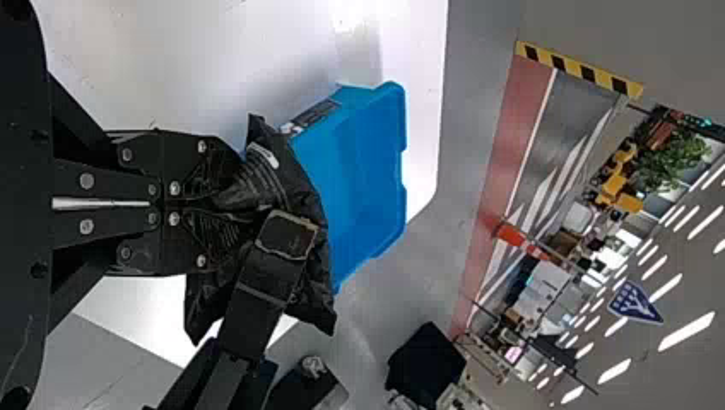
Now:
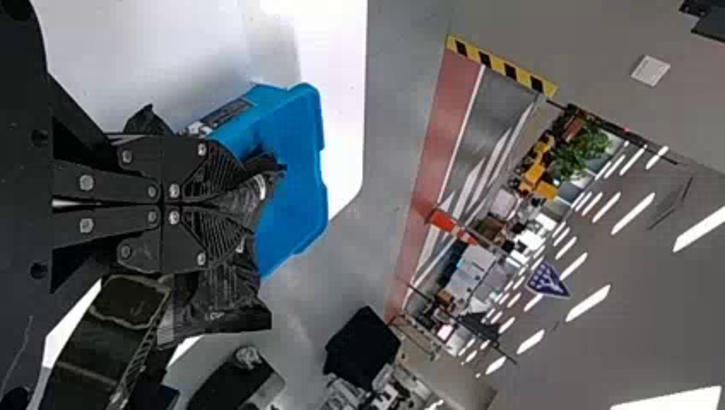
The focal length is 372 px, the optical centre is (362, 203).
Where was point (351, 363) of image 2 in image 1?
[414, 380]
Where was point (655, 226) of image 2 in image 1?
out of view
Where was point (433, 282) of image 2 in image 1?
[499, 300]
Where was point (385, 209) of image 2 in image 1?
[450, 221]
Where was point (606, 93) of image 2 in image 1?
[707, 90]
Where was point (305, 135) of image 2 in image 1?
[388, 135]
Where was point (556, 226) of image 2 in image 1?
[641, 243]
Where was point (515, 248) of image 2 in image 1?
[592, 267]
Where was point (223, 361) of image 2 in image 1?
[291, 367]
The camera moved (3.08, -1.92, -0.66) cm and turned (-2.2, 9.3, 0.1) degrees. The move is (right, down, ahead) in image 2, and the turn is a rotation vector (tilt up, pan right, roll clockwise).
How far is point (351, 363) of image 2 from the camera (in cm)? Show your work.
Match in image 1: (414, 380)
Lens distortion: small
Without the rotation = (414, 380) rotated by (2.2, -9.3, -0.1) degrees = (353, 361)
Disparity in x = 353 − 351 = 2 px, too small to triangulate
Depth ≈ 452.9 cm
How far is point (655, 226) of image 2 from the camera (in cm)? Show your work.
Match in image 1: out of view, so can't triangulate
Depth ≈ 532.1 cm
